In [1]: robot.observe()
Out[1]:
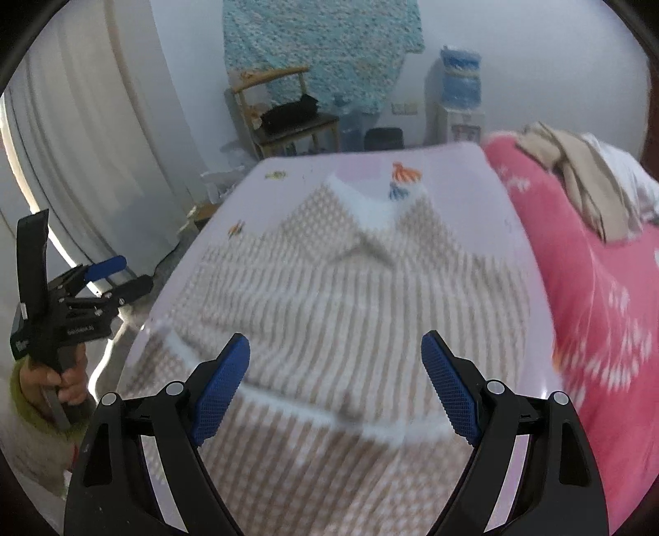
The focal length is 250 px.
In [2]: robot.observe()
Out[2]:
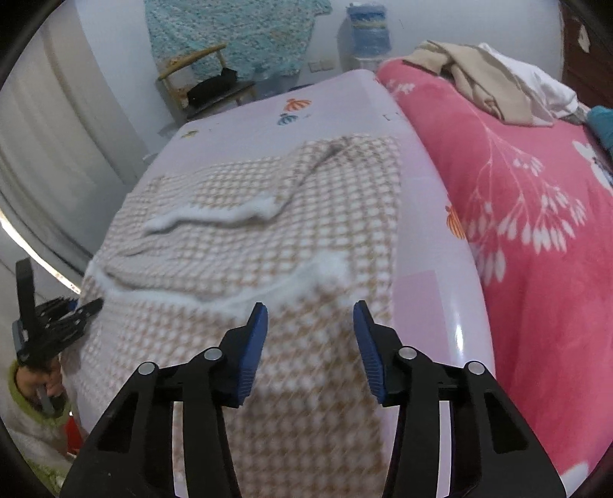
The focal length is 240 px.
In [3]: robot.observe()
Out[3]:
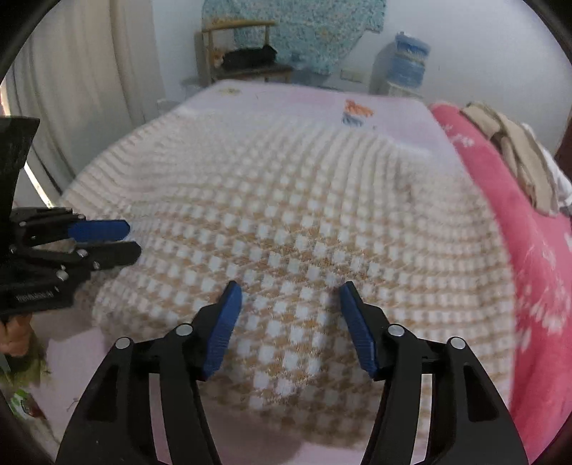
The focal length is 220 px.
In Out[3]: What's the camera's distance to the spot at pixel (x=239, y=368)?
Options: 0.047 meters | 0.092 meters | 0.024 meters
0.092 meters
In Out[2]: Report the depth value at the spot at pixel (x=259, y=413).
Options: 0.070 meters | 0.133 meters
0.133 meters
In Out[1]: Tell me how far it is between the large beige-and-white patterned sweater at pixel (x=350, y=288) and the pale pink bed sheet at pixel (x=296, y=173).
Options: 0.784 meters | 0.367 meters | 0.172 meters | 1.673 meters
0.367 meters
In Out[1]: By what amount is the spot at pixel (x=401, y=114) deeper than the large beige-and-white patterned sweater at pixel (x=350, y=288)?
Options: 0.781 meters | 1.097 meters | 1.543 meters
1.097 meters
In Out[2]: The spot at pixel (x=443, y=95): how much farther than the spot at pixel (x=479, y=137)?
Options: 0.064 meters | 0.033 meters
0.064 meters
